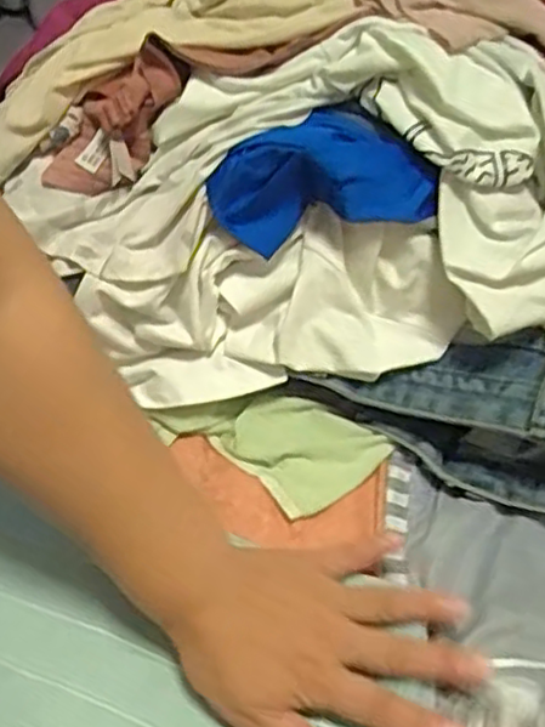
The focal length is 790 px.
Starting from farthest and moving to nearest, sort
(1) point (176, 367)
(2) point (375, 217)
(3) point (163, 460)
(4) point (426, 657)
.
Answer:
(1) point (176, 367)
(2) point (375, 217)
(4) point (426, 657)
(3) point (163, 460)

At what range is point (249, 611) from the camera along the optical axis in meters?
0.433

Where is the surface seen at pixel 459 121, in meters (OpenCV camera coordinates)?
(0.119, -0.154, 0.500)

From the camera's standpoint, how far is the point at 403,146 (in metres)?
0.511

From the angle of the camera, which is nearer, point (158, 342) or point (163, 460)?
point (163, 460)

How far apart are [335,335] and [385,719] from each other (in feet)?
0.764

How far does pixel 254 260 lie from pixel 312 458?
0.463 ft

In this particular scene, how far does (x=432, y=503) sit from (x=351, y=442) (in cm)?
6.6

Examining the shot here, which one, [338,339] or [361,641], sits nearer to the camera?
[361,641]

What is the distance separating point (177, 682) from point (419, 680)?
0.429 ft

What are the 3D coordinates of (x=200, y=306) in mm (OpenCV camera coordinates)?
(-50, -40, 546)

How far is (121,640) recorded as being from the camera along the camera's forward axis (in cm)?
45.4

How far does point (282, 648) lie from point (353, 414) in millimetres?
185

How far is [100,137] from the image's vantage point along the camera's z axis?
1.773 ft

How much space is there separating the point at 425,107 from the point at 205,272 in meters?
0.180

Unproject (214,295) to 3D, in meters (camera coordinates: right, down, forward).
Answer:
(-0.040, -0.047, 0.542)

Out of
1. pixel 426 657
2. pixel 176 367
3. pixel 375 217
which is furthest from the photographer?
pixel 176 367

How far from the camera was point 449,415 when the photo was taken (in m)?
0.521

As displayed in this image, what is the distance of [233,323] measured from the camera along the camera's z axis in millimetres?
565

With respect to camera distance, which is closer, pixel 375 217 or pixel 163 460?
pixel 163 460

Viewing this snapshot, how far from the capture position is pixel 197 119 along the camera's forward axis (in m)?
0.526

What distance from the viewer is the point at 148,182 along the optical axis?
53.9cm

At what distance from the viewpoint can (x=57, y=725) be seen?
1.403 feet
